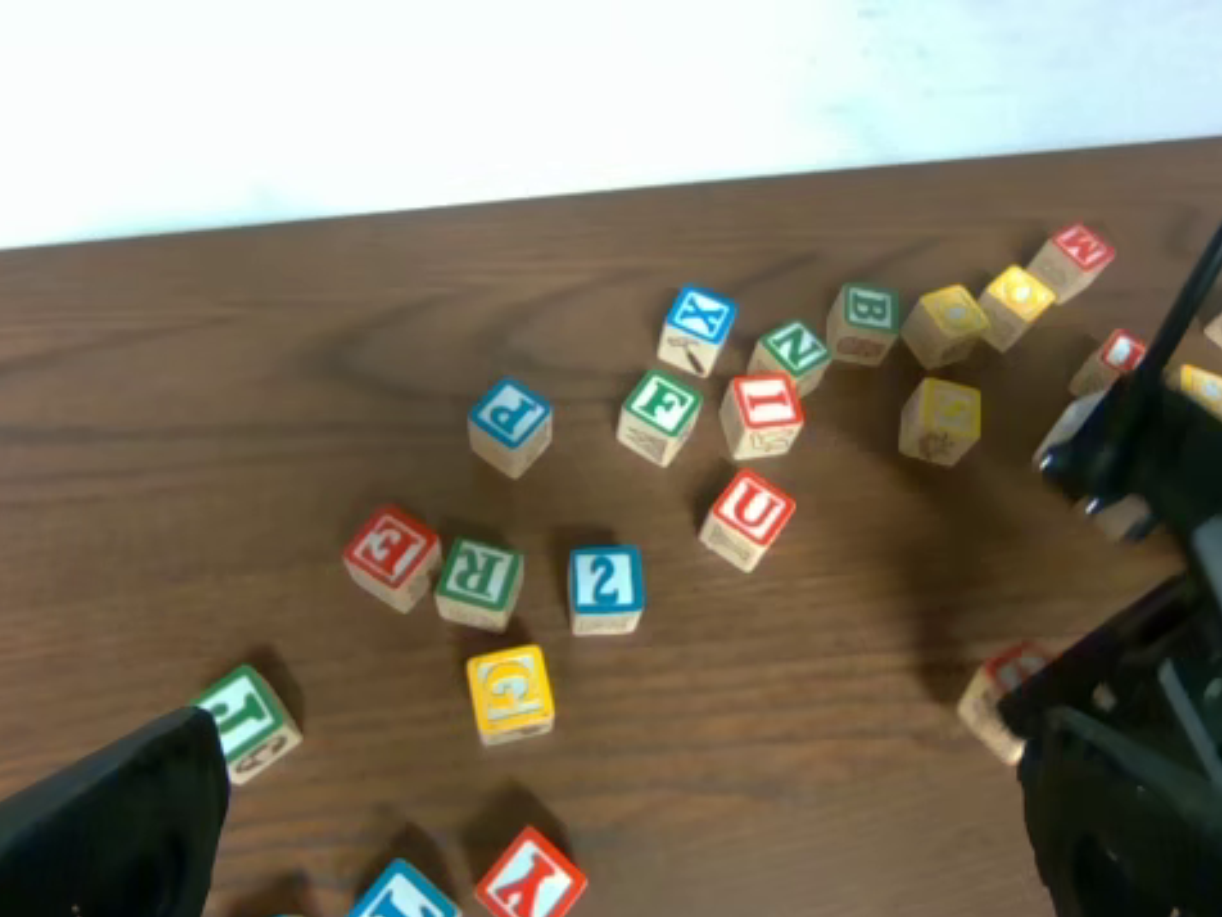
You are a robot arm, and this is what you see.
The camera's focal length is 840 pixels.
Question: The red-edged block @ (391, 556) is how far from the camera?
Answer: 35.0 cm

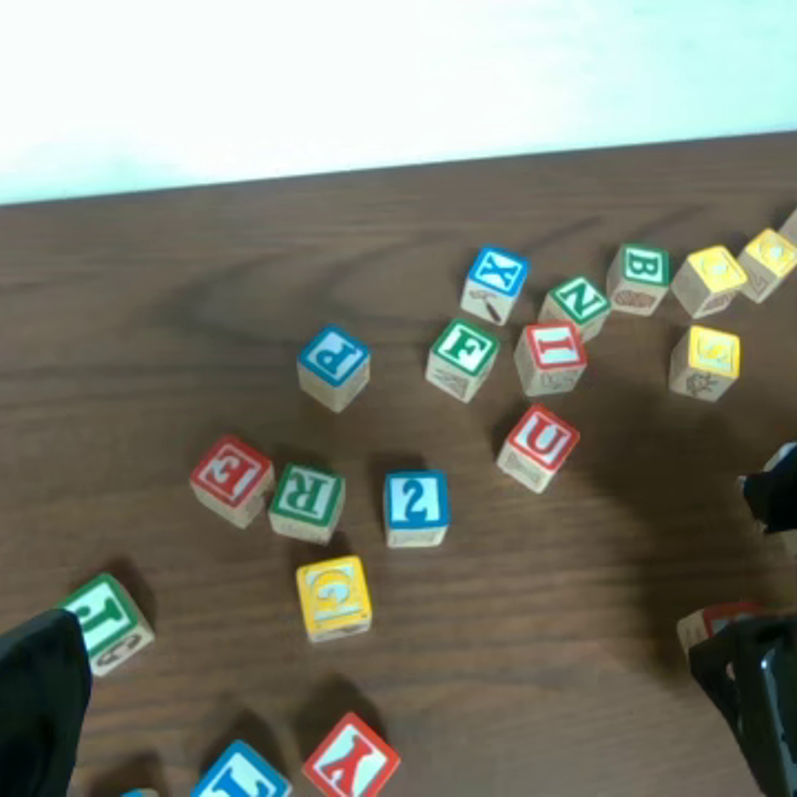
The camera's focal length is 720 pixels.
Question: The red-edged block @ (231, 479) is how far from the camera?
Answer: 35.0 cm

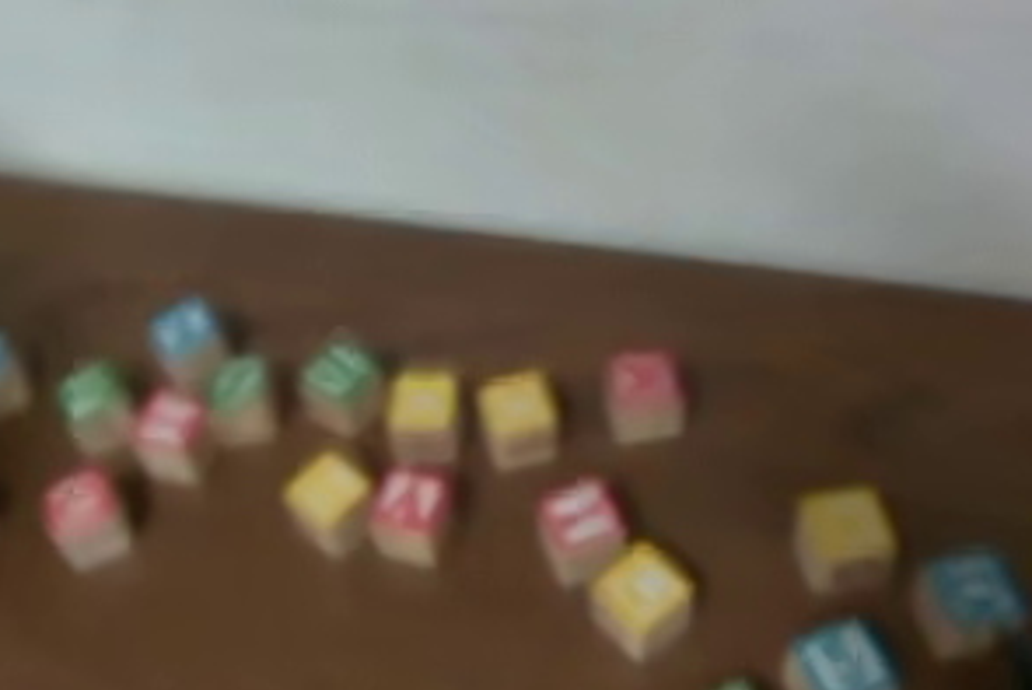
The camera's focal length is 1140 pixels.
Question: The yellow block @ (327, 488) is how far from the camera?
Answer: 52.3 cm

